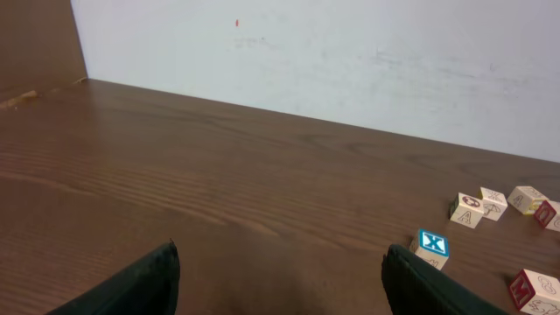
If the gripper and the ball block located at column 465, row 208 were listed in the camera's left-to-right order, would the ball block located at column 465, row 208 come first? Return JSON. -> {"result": "no"}
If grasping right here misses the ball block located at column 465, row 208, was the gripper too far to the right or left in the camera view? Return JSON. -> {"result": "left"}
